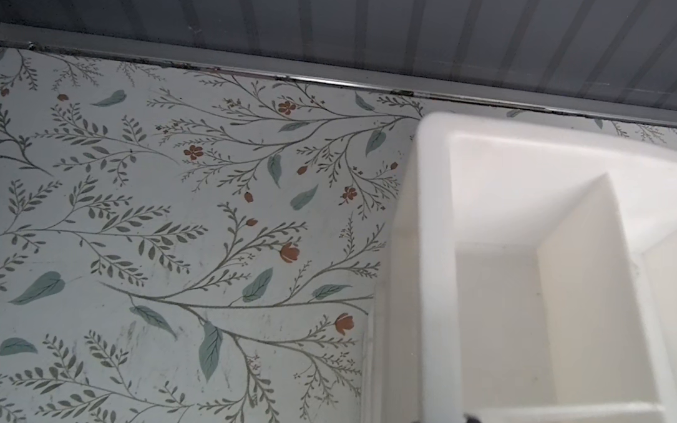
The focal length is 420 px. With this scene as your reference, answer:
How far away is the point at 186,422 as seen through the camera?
0.334m

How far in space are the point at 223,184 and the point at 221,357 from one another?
141mm

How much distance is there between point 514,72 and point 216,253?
1.198 feet

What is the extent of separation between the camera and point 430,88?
1.521 feet

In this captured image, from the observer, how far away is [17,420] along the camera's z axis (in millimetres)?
342

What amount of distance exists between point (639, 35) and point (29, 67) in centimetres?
60.6

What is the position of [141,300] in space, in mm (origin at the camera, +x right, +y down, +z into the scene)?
(-144, 63, 372)

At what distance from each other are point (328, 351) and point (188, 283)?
12.3cm

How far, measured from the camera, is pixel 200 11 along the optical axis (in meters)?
0.465

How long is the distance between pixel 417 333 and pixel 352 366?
0.263 metres

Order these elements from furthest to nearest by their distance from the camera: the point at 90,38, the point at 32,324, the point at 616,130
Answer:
the point at 90,38, the point at 616,130, the point at 32,324

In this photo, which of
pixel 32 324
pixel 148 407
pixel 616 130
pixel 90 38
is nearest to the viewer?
pixel 148 407

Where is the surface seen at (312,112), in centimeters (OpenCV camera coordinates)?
(-2.1, -9.5, 44.7)

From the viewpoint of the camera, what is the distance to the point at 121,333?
36.2 cm

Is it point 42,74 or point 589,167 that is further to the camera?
point 42,74

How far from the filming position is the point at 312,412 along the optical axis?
332 millimetres

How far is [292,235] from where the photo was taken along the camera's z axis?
0.391 metres

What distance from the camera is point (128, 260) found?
1.266 feet

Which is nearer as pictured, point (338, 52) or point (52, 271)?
point (52, 271)

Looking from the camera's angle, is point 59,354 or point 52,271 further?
point 52,271

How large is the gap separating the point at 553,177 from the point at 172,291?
0.317m

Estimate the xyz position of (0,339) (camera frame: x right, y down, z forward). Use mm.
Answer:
(-228, 83, 365)

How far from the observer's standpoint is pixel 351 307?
1.191 ft
